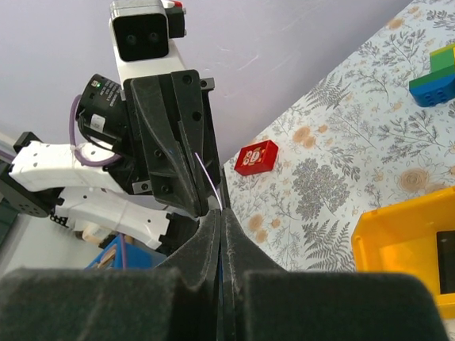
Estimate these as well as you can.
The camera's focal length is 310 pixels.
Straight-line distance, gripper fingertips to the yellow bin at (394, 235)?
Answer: 0.341 m
